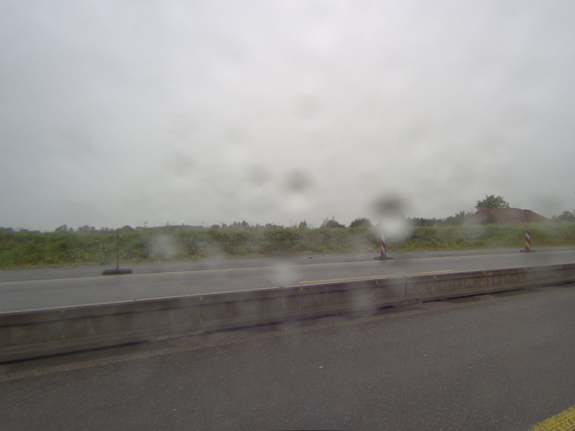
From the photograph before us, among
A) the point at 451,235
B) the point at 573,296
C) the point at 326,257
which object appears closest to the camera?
the point at 573,296

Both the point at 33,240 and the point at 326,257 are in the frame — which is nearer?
the point at 326,257

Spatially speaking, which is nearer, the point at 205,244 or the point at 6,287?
the point at 6,287

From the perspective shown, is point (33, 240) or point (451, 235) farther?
point (451, 235)

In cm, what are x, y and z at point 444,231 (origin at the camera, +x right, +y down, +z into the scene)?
(1344, 129, 2941)

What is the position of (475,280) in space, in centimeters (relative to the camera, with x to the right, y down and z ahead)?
(404, 134, 734)

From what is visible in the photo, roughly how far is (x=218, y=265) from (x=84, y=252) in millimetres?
6475

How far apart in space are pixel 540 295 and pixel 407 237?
2065cm

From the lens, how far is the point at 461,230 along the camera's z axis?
1208 inches

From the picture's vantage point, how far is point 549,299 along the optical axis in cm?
660

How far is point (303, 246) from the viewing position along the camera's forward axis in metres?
22.4

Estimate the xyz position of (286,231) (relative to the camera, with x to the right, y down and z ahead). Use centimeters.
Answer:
(-7, 104, 2336)

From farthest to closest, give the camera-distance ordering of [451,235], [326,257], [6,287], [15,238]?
[451,235]
[15,238]
[326,257]
[6,287]

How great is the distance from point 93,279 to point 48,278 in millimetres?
1313

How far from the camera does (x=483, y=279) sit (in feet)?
24.2

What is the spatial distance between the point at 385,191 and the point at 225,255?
864 centimetres

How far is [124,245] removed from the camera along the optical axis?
18470mm

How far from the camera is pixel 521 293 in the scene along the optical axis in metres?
6.88

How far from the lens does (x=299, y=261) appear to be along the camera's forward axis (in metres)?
13.7

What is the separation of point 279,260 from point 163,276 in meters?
5.40

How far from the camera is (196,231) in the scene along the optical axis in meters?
21.2

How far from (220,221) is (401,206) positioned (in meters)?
13.6

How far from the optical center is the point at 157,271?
35.5 feet
